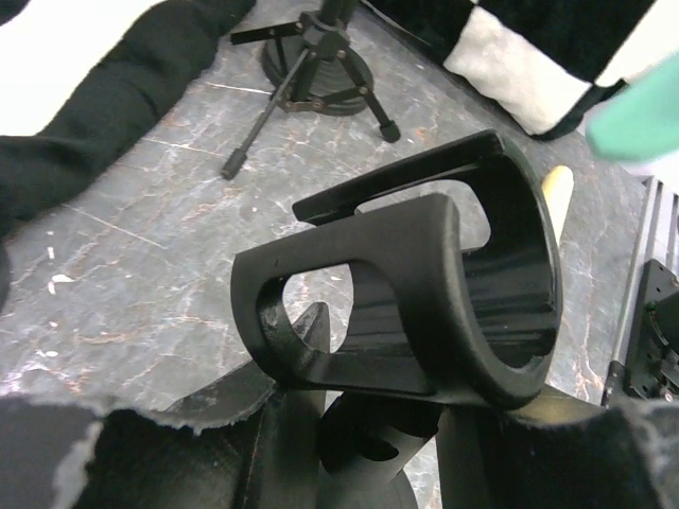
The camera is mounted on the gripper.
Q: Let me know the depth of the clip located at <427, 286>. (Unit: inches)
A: Approximately 2.5in.
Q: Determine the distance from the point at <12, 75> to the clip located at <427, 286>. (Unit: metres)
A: I get 0.318m.
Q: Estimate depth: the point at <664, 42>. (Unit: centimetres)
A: 44.1cm or so.
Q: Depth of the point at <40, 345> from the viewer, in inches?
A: About 9.4in from the camera.
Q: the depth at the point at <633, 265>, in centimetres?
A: Somewhere near 47.5cm.
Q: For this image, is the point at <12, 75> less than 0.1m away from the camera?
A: Nope
